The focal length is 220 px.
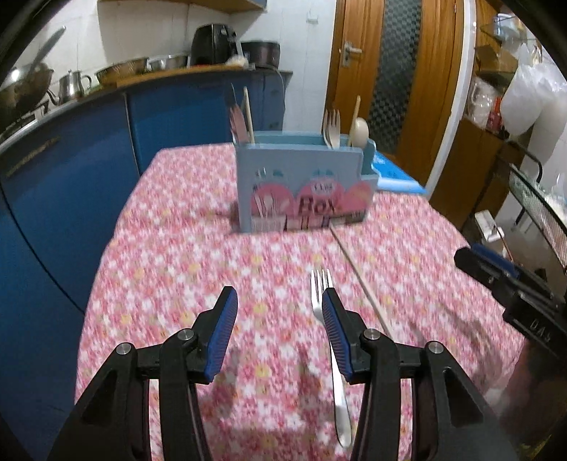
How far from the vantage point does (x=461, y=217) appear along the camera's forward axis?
3.181 ft

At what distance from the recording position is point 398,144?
1.30m

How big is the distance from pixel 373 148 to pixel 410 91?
129.3 cm

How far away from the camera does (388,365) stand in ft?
0.19

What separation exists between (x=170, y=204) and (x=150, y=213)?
0.03 meters

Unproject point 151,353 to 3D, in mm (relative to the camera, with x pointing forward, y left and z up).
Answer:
(67, 53, -48)

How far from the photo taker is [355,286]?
22.4cm

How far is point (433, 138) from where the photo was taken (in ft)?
3.86

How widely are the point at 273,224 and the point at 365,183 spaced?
0.13 meters

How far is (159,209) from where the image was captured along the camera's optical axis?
293 millimetres

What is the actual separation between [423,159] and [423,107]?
38.3 cm

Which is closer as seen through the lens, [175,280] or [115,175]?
[175,280]

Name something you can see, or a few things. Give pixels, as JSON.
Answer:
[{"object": "fork", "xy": [318, 295]}]

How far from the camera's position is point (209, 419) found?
11.4cm

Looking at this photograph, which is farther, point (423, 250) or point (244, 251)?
point (423, 250)

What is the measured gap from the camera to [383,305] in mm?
207

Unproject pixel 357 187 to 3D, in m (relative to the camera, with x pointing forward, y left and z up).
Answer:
(0.269, -0.095, 0.055)

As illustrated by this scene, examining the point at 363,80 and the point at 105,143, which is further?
the point at 363,80
